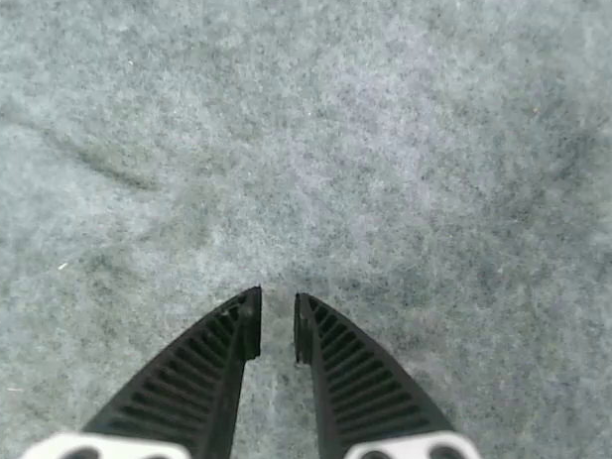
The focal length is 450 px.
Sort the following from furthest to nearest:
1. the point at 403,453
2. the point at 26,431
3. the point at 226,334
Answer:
1. the point at 26,431
2. the point at 226,334
3. the point at 403,453

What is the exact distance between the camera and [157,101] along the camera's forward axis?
5.77 inches

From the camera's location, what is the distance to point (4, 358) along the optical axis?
137mm

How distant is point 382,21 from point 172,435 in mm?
137

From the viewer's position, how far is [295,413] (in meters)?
0.136

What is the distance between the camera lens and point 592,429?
0.137 metres

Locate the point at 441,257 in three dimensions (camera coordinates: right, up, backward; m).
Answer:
(0.043, -0.009, -0.142)

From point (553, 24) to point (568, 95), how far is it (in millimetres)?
25

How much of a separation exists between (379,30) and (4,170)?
0.129 m

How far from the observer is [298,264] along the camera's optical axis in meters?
0.141

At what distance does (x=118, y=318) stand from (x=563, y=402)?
0.140 m

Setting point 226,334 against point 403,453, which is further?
point 226,334

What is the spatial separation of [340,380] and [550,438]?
8.4cm

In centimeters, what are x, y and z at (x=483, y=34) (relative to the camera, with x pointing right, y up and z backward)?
(6.0, 6.6, -15.1)

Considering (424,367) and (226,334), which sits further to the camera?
(424,367)

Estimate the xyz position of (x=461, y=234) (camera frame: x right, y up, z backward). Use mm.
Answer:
(50, -2, -143)

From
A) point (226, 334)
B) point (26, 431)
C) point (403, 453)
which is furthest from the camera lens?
point (26, 431)

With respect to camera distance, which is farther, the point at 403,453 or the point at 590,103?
the point at 590,103

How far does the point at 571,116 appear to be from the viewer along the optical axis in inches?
5.81

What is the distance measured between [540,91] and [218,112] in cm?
10.6

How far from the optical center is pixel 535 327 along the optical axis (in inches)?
5.50

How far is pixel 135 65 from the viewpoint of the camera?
148 mm

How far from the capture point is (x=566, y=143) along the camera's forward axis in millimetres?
147
